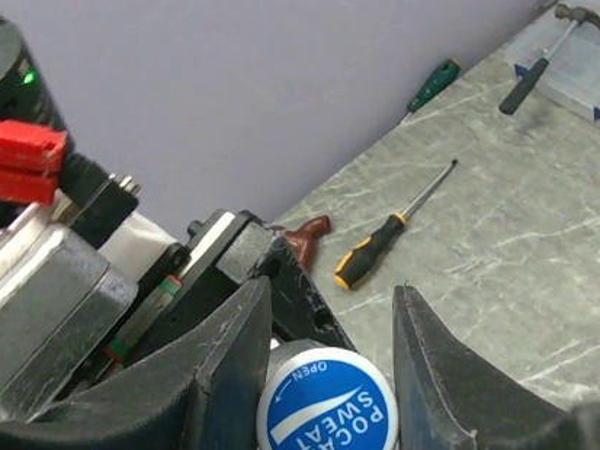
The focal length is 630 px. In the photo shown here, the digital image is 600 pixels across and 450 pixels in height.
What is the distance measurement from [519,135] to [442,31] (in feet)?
0.580

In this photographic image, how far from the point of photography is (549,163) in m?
0.670

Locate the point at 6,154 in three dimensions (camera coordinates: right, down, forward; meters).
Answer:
(-0.065, -0.016, 0.146)

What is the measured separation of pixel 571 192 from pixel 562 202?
0.048 feet

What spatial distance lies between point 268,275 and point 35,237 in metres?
0.076

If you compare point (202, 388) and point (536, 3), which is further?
point (536, 3)

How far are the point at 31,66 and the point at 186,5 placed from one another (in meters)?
0.440

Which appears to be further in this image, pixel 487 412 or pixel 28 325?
pixel 28 325

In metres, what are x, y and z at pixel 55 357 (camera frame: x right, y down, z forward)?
(-0.053, 0.029, 0.144)

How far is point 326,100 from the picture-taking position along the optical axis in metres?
0.762

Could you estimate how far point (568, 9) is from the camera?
700 millimetres

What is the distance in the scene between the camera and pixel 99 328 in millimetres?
149

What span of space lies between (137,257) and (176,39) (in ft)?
1.594

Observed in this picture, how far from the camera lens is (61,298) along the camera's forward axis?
143 mm

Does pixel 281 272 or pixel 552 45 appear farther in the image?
pixel 552 45

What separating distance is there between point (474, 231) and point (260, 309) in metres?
0.564

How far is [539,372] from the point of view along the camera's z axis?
0.555 meters

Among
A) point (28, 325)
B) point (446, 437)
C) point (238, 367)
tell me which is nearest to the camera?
point (446, 437)

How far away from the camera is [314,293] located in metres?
0.218

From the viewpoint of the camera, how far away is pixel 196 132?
0.707m

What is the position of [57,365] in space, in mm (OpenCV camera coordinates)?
(-53, 31, 145)

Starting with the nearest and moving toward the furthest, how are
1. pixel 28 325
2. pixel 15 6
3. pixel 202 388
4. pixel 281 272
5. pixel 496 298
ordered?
pixel 202 388 → pixel 28 325 → pixel 281 272 → pixel 15 6 → pixel 496 298

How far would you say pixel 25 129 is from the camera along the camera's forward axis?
15.3 cm
